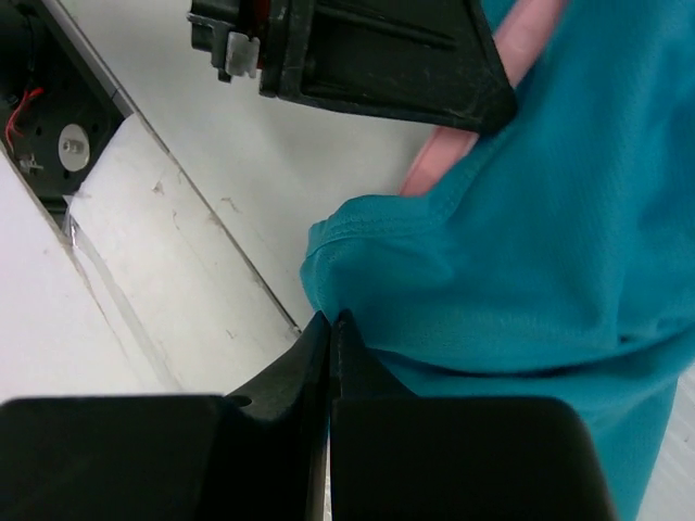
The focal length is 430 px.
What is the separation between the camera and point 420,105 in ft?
0.430

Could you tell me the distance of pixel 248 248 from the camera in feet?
0.743

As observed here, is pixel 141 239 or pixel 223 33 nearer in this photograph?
pixel 223 33

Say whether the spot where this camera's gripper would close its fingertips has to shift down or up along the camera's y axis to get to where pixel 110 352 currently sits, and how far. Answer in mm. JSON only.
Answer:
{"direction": "down", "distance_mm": 40}

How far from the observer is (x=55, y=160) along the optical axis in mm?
284

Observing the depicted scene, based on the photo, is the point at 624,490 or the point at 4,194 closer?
the point at 624,490

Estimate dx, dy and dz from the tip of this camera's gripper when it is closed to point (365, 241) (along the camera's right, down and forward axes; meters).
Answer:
(0.011, -0.027, 0.004)

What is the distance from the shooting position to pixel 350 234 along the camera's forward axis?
15.3 cm

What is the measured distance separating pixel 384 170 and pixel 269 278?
0.266 ft

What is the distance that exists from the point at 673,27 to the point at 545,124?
41 mm

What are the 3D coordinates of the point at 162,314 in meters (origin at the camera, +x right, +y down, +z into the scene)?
(-0.113, 0.031, 0.258)

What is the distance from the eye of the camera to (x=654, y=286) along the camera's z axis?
0.136 m

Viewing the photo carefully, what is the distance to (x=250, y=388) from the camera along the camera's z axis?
8.3 centimetres

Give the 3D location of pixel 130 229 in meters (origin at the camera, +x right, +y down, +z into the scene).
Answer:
(-0.135, -0.021, 0.263)

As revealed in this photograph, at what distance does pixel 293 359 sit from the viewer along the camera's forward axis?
9.8 centimetres

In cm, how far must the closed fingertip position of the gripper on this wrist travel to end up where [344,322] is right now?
2.1

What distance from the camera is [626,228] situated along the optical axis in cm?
13.3

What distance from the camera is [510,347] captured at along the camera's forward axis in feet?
0.476

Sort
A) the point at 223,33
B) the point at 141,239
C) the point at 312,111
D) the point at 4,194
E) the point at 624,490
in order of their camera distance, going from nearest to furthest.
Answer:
the point at 223,33
the point at 624,490
the point at 312,111
the point at 141,239
the point at 4,194

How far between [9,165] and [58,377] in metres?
0.162

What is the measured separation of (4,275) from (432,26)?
369 millimetres

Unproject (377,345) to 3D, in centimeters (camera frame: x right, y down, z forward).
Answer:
(1.0, 3.0, 15.9)

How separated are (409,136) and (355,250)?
63mm

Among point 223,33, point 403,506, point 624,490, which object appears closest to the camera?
point 403,506

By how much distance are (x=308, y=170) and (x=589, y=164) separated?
0.397 feet

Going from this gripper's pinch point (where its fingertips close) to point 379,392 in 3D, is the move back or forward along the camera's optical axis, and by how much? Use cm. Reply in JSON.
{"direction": "back", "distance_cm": 7.1}
